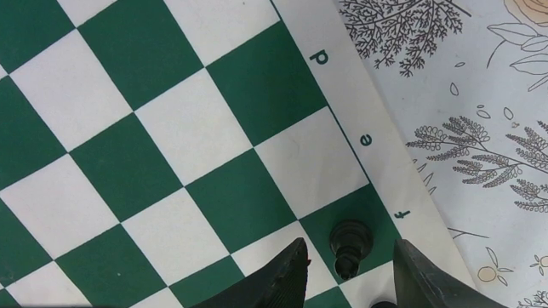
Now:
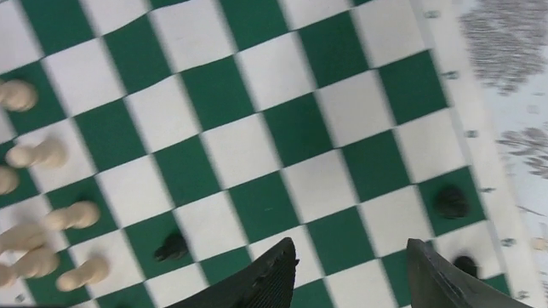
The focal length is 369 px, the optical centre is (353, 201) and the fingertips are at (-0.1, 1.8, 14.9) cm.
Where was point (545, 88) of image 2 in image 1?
[470, 53]
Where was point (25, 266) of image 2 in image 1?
out of view
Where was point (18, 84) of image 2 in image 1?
out of view
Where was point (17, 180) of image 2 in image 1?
out of view
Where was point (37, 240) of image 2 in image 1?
out of view
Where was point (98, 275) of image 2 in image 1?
out of view
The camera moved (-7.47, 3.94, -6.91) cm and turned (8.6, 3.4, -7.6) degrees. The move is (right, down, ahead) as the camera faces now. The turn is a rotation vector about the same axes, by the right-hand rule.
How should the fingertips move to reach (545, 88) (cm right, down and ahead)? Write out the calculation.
In image 1: (470, 53)
Lens distortion: small
With the camera's turn undone = (470, 53) rotated by (-8.6, -3.4, 7.6) degrees = (456, 130)
Disparity in x = 456 - 545 = -89 px
Pixels from centre = 456 - 353 = 103 px
Depth = (focal length * move right - pixels from centre * move ahead) / disparity = (369 * (-7.47) - 103 * (-6.91)) / (-89) = (-2756.43 - (-711.73)) / (-89) = -2044.7 / (-89) = 23.0 cm
Right of the camera: about 12.1 cm
Down from the camera: about -7.2 cm
Offset = (right, down, depth) - fingertips = (12.1, -7.2, 23.0) - (-0.1, 1.8, 14.9) = (12.2, -9.0, 8.1) cm
Between the fingers? no
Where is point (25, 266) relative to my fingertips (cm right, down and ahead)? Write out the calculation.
In image 1: out of view, so can't triangulate
Depth by eye: about 21.7 cm
Right of the camera: about -19.5 cm
Down from the camera: about 3.9 cm
Offset = (right, down, depth) - fingertips = (-19.5, 3.9, 21.7) - (-0.1, 1.8, 14.9) = (-19.4, 2.1, 6.8) cm
Between the fingers? no
